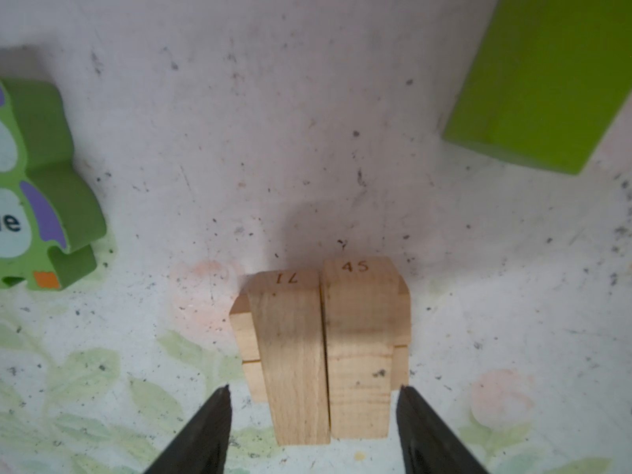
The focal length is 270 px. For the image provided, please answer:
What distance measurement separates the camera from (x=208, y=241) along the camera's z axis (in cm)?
11.4

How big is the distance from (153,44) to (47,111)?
42mm

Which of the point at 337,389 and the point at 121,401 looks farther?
the point at 121,401

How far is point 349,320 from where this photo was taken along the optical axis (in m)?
0.092

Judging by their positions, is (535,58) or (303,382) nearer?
(535,58)

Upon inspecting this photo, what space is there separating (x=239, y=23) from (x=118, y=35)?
0.133 ft

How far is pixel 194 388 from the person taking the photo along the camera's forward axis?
0.470 feet

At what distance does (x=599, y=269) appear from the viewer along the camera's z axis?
0.114m

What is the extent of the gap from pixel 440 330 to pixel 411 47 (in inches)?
4.34

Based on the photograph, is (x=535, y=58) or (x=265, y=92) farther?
(x=265, y=92)

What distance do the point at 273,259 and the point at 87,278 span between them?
0.287 ft

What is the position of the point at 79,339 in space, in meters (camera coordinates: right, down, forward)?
(-0.123, 0.050, 0.134)

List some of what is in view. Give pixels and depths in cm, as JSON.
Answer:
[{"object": "wood block tower", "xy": [324, 348], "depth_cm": 9.9}]

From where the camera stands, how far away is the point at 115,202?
10.9 centimetres

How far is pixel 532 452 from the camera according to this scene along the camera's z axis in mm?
153

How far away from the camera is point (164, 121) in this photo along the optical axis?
9.9 cm

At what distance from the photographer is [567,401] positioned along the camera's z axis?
0.139 m

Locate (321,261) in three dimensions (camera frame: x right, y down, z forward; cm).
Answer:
(0.2, 1.1, 11.6)
